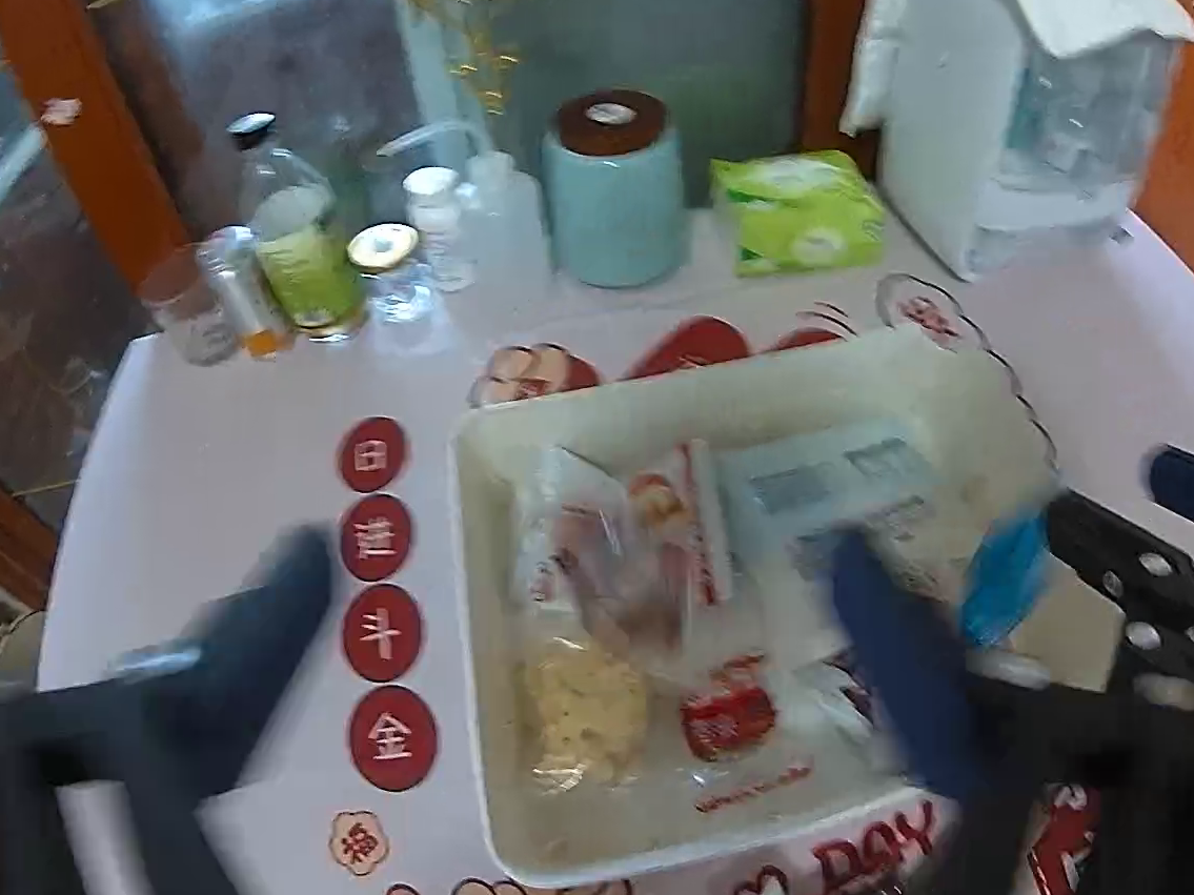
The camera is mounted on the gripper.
If the white dispenser had been mistakenly moved to exactly where the teal canister is, which way would it need to go back in the image, left or right?
Right

Trimming one side off the image so that the white dispenser is cut out, which side goes, the left or right?
Right

